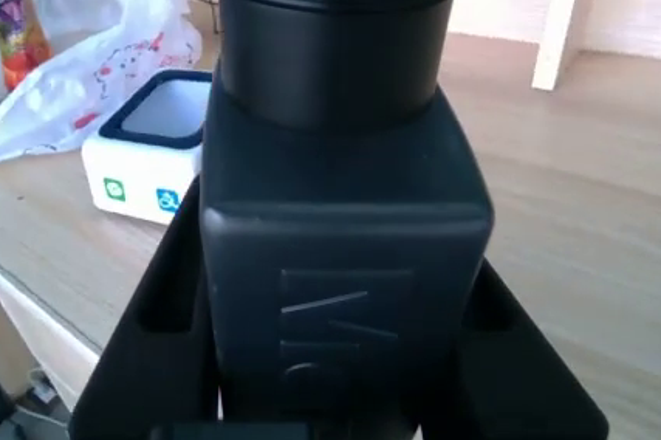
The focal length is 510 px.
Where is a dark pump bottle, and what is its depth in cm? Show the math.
Location: (347, 216)
Endpoints: (202, 188), (485, 188)
Apparent size = 485 - 202 = 283 px
Actual size ≈ 3.5 cm
Distance = focal length * actual size / apparent size = 510 * 3.5 / 283 = 6.3 cm
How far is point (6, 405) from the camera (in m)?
1.23
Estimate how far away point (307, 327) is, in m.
0.07
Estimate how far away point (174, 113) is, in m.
0.34
